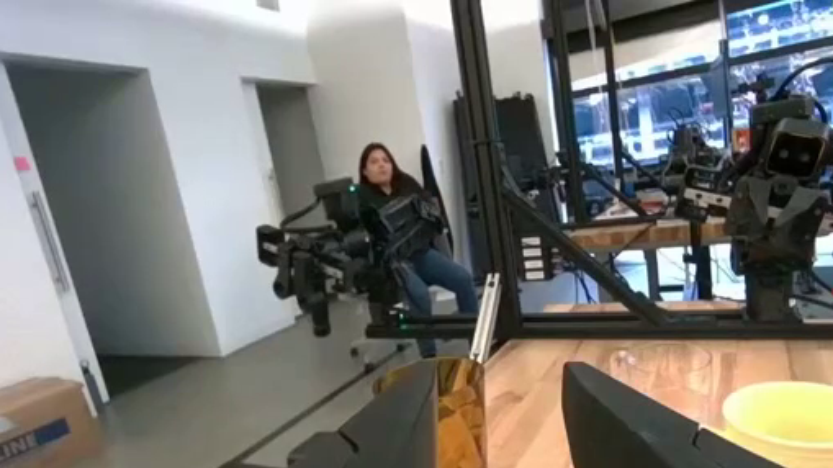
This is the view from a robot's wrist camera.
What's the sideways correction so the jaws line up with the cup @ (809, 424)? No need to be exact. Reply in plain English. That's 221 millimetres to the right.
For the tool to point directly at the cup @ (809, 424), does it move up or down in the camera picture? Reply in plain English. Head down to aim at the cup @ (809, 424).
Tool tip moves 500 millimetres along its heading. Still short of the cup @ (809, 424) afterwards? no
